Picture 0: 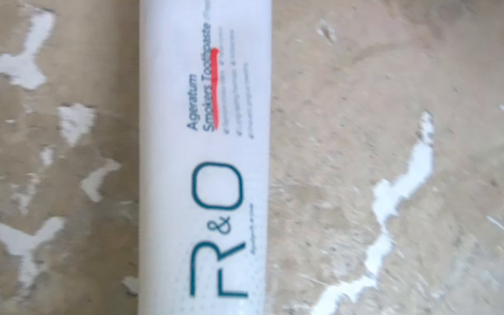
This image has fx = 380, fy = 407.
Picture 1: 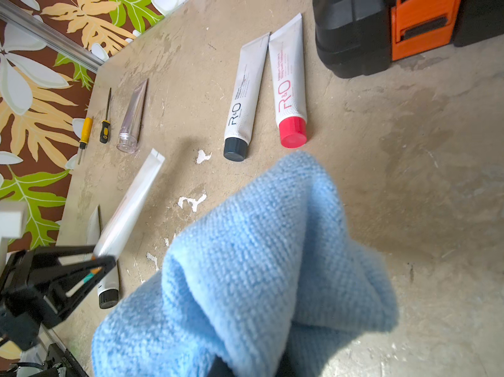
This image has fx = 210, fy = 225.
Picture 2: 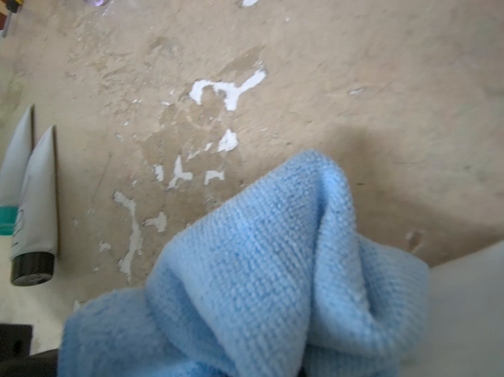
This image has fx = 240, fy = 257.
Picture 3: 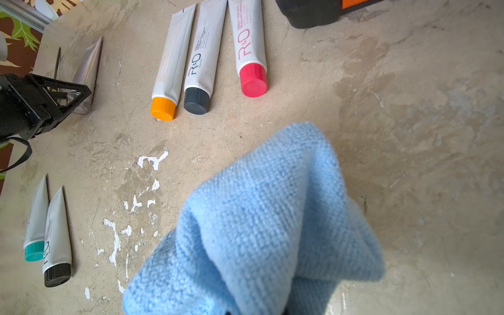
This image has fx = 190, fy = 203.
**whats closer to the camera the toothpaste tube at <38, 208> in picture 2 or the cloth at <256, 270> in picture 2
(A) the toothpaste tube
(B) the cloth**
B

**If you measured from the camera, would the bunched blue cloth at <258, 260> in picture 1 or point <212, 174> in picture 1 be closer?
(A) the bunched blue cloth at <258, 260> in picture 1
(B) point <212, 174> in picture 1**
A

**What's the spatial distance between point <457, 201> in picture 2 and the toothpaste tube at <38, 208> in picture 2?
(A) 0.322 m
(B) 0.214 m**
A

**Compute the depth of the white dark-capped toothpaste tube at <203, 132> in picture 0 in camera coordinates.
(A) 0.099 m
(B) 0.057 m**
A

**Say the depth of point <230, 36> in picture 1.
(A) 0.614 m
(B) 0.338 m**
B

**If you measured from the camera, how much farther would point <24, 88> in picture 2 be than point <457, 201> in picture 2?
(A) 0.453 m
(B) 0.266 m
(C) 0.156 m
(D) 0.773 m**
B

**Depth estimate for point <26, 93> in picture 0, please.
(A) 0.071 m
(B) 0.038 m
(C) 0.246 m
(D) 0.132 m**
D

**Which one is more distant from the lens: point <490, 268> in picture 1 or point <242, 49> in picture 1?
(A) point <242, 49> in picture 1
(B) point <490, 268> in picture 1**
A

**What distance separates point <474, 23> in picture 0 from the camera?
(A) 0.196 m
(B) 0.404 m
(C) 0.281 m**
A

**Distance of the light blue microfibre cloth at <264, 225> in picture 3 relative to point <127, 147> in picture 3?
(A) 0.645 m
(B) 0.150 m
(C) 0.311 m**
C

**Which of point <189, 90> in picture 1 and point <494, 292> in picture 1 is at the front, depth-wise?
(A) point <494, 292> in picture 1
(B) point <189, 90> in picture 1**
A

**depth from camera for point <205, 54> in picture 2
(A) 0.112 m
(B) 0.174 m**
B

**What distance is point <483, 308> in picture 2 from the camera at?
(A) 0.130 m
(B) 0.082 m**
B

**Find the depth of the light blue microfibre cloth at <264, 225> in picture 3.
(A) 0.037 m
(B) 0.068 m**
B

